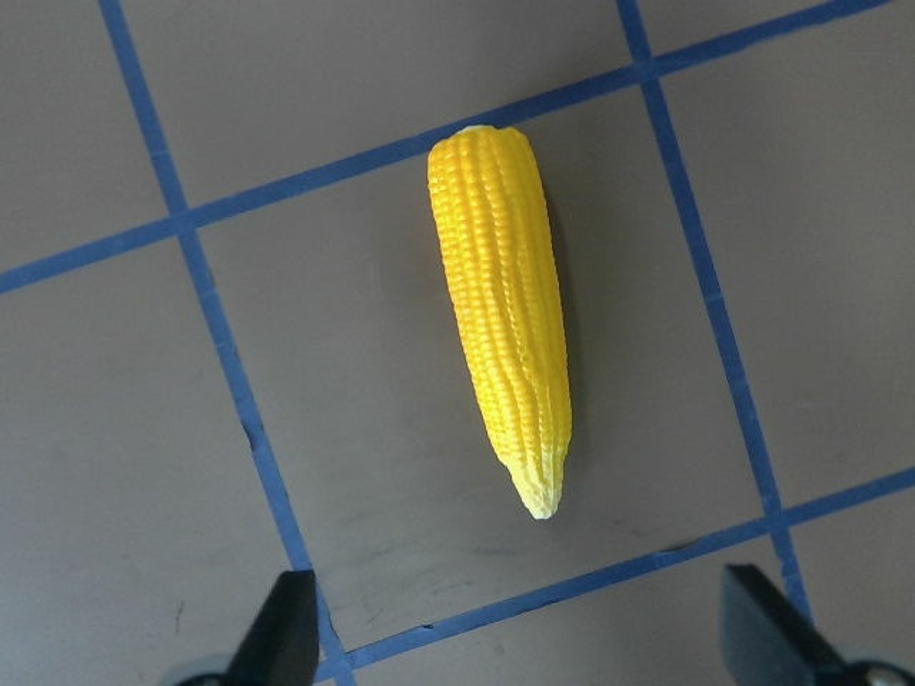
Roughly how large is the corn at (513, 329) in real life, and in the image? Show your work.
Physical span ≈ 18.2 cm
Edges: (473, 127), (550, 515)
Apparent span = √((550 - 473)² + (515 - 127)²) = 396 px
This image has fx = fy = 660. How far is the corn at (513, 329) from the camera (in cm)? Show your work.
Depth = focal length × physical span / apparent span = 660 × 18.2 / 396 = 30.3 cm
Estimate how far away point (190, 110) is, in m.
0.321
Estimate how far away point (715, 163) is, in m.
0.329
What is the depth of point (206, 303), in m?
0.329
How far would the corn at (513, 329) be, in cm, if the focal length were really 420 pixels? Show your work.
Depth = focal length × physical span / apparent span = 420 × 18.2 / 396 = 19.3 cm
